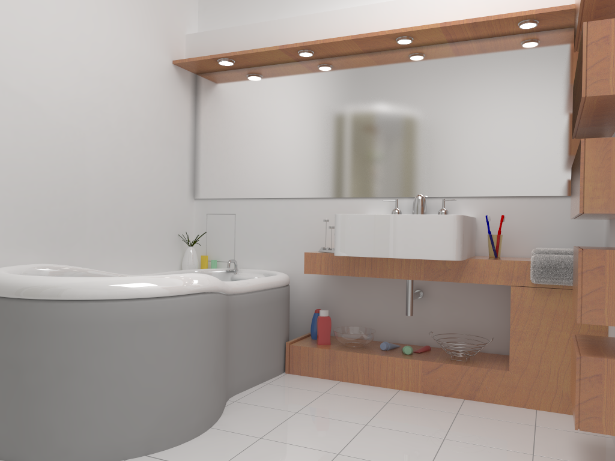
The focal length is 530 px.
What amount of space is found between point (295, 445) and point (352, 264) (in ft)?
3.65

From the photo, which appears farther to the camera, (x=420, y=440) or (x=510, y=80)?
(x=510, y=80)

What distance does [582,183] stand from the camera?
68.6 inches

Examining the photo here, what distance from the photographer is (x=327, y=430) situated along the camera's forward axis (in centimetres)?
224

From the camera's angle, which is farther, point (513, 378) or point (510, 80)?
point (510, 80)

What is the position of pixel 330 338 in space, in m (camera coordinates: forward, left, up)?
(3.11, -0.13, -0.63)

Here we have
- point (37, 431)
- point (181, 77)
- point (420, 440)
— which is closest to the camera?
point (37, 431)

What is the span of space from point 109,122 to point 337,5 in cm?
158

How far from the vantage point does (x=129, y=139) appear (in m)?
3.20

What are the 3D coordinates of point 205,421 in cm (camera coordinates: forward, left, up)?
(219, 42, -78)

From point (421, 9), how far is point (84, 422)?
8.66ft

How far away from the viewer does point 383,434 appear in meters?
2.20

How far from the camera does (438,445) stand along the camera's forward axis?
2097mm

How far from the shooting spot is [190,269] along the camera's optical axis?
3.40m

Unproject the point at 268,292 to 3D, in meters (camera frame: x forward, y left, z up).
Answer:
(2.94, 0.21, -0.34)

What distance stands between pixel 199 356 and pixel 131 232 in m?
1.36

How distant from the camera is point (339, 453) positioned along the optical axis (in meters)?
2.01

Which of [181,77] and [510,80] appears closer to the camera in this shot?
[510,80]

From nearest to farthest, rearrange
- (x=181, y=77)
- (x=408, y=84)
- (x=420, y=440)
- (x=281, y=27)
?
(x=420, y=440)
(x=408, y=84)
(x=281, y=27)
(x=181, y=77)

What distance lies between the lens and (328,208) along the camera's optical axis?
3.38 m

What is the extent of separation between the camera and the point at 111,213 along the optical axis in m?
3.08

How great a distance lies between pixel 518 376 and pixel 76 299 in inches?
79.3

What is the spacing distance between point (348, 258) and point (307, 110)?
1074 millimetres
